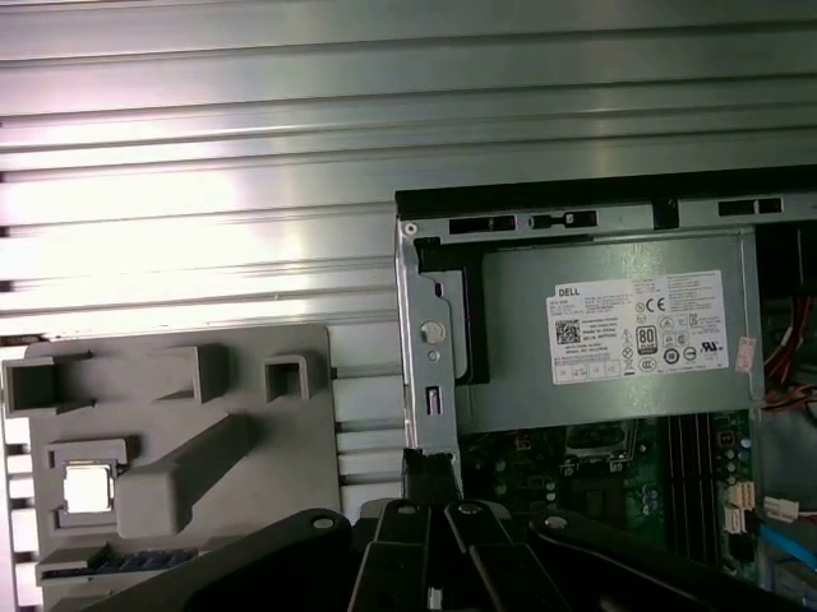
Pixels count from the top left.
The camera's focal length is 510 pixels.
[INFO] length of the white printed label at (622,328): 7.6 centimeters
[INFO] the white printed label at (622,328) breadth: 4.1 centimeters
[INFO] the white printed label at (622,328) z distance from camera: 21.6 centimeters
